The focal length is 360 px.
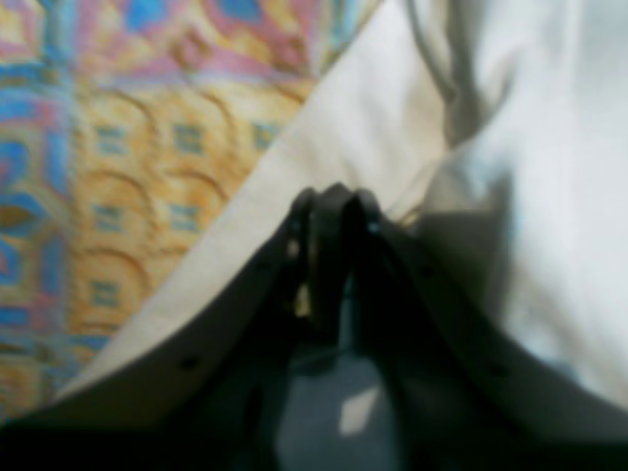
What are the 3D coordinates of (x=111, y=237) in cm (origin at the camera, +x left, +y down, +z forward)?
(7.0, 0.1, 13.0)

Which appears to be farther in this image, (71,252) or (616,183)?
(71,252)

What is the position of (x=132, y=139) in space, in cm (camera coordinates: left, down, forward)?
(6.0, -3.2, 12.5)

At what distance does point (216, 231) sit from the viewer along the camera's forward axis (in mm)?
125

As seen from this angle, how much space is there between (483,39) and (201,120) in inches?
3.61

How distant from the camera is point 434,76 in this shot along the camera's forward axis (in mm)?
112

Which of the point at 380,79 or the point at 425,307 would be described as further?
the point at 380,79

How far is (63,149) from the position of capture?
0.13 m

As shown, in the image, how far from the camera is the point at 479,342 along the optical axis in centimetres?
6.0

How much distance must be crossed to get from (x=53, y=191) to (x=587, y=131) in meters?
0.18

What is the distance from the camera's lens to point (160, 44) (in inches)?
4.73

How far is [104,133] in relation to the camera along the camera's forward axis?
12.6 cm

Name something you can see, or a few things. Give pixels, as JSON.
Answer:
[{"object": "T-shirt", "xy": [576, 197]}]

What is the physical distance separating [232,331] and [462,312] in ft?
0.14

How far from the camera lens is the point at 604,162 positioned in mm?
103

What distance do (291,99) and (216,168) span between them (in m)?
0.03

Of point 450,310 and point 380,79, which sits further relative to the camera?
point 380,79

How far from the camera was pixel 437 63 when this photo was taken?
11.1 centimetres
